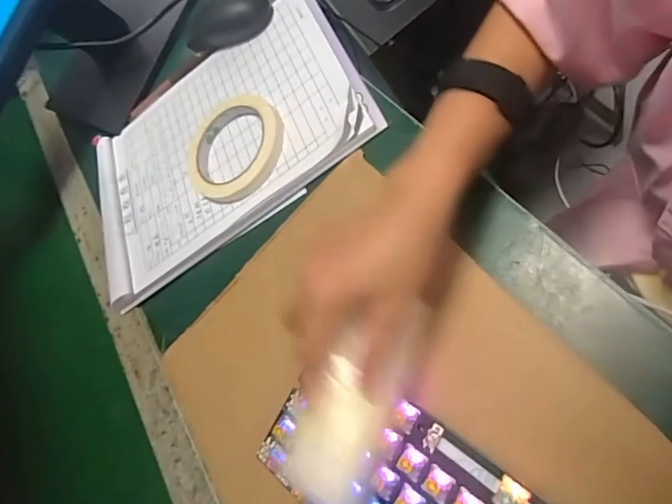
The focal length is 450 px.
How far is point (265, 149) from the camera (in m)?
0.417
